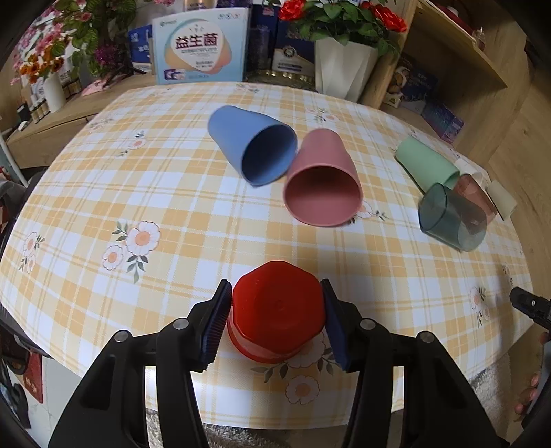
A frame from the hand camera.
<question>Find how much deeper the table located at (193, 213) is than point (252, 291) in this image. I need it in millimeters. Digits only.</question>
<answer>100</answer>
<question>Find how much deeper point (128, 144) is than point (259, 386) in this image. I need it in millimeters. Digits only.</question>
<answer>126</answer>
<question>Find how much deeper point (215, 87) is than point (229, 238) in this image. I need it in millimeters. Digits only.</question>
<answer>202</answer>
<question>Find how much deeper point (95, 220) is than point (309, 305) in this image. I need it in millimeters. Digits only.</question>
<answer>80</answer>
<question>I need the actual distance from the table located at (193, 213) to point (259, 386), not the on-screen one. I need it in millimeters. Digits only.</question>
<answer>165</answer>
